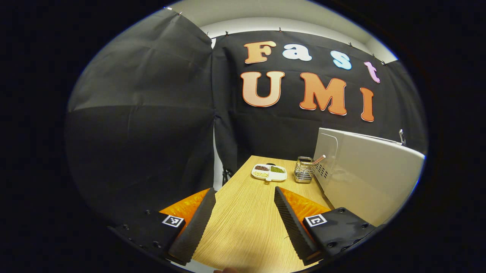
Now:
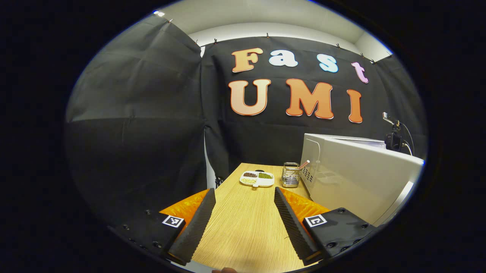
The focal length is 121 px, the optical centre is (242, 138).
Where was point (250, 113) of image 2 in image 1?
[262, 104]
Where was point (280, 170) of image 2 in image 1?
[292, 164]
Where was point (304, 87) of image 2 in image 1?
[318, 81]
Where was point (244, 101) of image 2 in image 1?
[257, 92]
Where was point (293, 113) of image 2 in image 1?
[307, 107]
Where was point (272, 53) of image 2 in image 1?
[285, 46]
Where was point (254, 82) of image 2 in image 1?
[267, 73]
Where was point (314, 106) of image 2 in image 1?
[328, 101]
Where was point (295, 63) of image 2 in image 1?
[309, 57]
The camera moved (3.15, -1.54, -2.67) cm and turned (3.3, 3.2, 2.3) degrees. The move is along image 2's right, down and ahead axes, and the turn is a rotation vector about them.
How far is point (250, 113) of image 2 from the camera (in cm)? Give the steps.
In image 1: (262, 104)
Lens distortion: too large to triangulate
Estimated depth ≈ 87.8 cm
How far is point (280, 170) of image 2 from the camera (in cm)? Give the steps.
In image 1: (292, 164)
Lens distortion: too large to triangulate
Estimated depth ≈ 73.3 cm
